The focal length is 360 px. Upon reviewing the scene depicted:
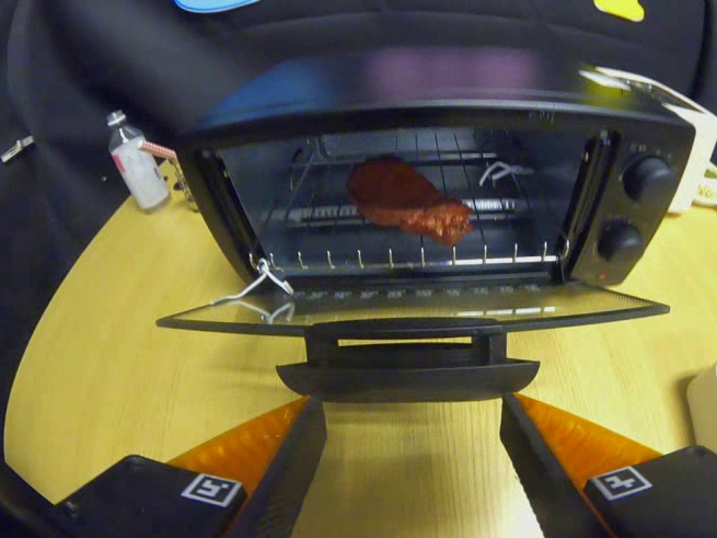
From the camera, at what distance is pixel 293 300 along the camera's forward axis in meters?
0.295

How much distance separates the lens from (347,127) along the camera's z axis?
179 millimetres

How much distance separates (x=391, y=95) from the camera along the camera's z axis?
178mm

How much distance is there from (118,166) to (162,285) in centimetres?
25.0

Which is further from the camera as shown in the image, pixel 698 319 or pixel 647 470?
pixel 698 319

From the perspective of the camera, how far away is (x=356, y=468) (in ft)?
0.684

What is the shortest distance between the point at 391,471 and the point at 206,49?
2.659 feet

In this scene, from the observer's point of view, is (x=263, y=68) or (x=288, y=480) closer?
(x=288, y=480)

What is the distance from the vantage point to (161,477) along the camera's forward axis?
0.072 m

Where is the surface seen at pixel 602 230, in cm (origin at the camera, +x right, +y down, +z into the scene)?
(17.6, -3.1, 21.5)

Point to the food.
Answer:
[408,198]

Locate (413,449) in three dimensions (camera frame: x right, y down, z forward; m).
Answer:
(0.032, 0.140, 0.212)

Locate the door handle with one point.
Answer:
(405,379)

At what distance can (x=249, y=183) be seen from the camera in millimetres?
253

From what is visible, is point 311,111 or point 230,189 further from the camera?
point 230,189

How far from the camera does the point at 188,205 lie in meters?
0.471

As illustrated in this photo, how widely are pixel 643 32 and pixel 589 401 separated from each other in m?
0.919

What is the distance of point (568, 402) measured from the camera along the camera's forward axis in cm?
20.9

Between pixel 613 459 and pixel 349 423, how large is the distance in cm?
19.0
